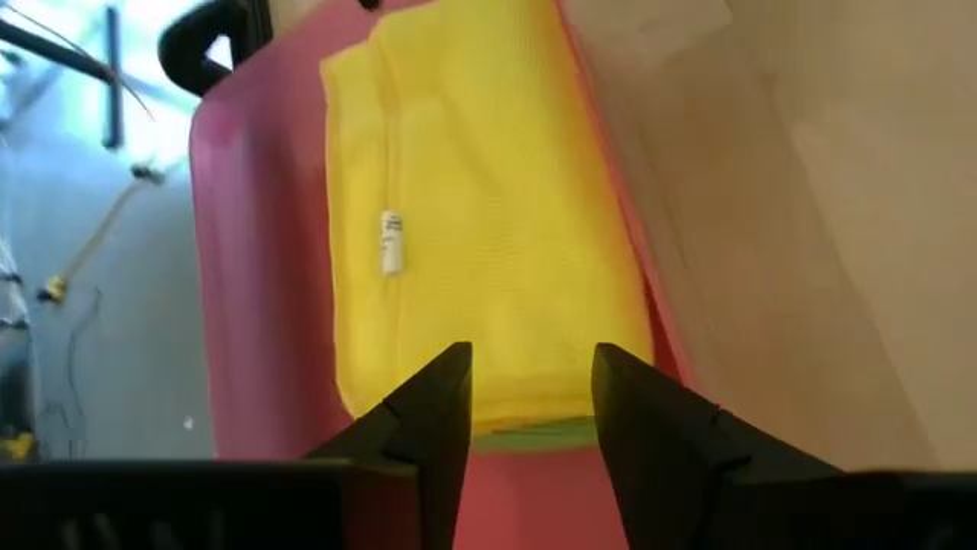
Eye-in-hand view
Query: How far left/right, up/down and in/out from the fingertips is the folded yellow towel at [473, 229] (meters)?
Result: 0.02m left; 0.01m up; 0.07m forward
